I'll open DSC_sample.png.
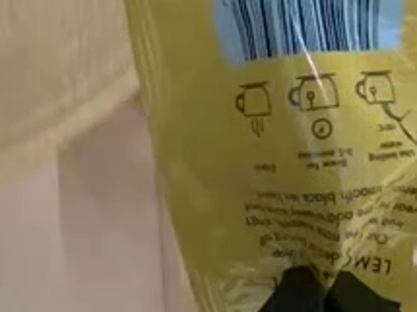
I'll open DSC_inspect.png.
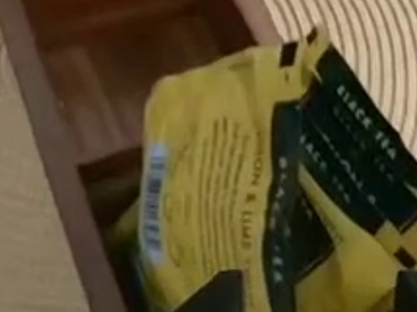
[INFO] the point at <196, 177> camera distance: 0.141 m
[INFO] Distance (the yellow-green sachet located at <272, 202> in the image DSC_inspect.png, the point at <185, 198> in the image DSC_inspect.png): 0.029 m
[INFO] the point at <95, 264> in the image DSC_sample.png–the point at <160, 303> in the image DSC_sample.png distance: 0.028 m
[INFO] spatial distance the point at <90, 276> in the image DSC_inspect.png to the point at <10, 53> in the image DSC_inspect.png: 0.080 m
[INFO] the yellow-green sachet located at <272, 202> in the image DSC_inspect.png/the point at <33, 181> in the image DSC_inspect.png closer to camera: The yellow-green sachet located at <272, 202> in the image DSC_inspect.png
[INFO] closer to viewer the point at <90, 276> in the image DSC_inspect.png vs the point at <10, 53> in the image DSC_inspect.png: The point at <90, 276> in the image DSC_inspect.png
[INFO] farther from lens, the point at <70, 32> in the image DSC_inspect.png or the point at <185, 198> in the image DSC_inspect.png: The point at <70, 32> in the image DSC_inspect.png
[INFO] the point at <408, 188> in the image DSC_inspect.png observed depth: 0.136 m
